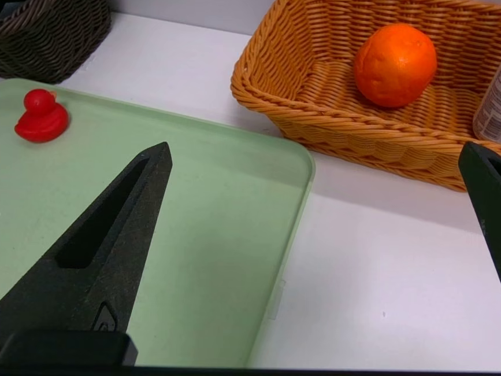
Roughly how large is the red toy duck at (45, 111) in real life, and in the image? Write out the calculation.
True size ≈ 5.3 cm
Edges: (35, 142), (52, 91)
Size in pixels = √((52 - 35)² + (142 - 91)²) = 54 px
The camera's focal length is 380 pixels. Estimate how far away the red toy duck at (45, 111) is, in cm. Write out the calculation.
Depth = focal length × true size / size in pixels = 380 × 5.3 / 54 = 37.3 cm
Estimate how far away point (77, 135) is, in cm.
38.2
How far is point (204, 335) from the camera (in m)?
0.266
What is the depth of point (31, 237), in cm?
31.6
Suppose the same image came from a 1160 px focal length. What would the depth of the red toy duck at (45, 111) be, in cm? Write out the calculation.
Depth = focal length × true size / size in pixels = 1160 × 5.3 / 54 = 113.9 cm
